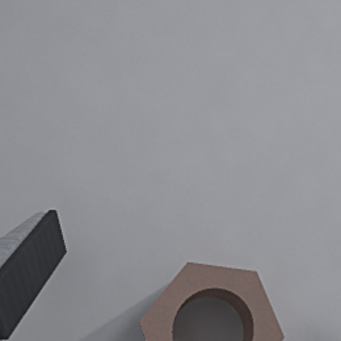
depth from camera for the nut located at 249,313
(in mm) Approximately 131 millimeters.
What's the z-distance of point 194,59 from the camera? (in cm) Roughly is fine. Close to 18 centimeters.
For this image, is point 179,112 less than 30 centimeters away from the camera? Yes
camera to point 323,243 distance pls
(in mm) The camera is 154 millimeters from point 323,243.
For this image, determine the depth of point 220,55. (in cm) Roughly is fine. About 18 centimeters from the camera.
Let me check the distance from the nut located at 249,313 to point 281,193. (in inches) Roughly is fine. Estimated: 2 inches.
